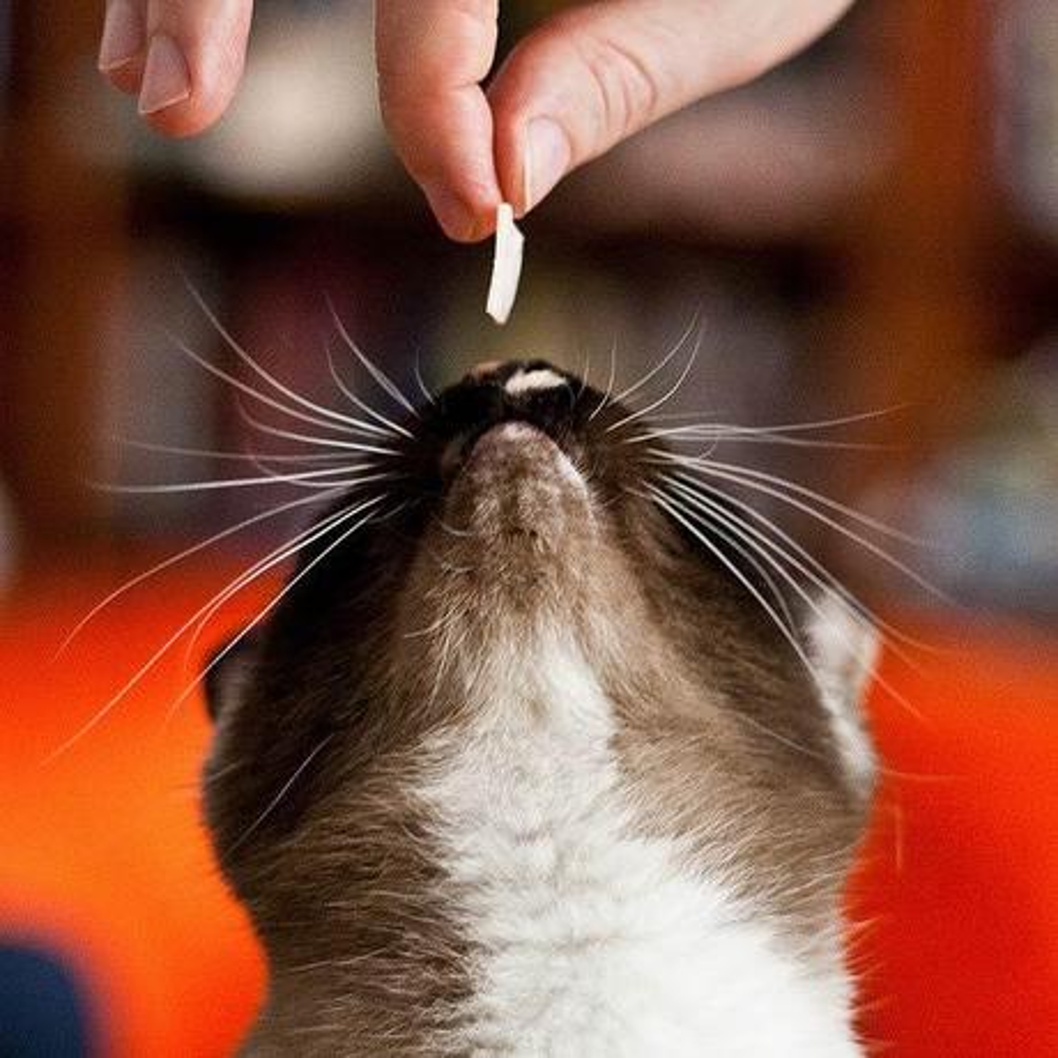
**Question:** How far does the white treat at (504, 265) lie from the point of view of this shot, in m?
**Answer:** 0.416 m.

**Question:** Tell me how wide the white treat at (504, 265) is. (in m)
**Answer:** 0.004 m.

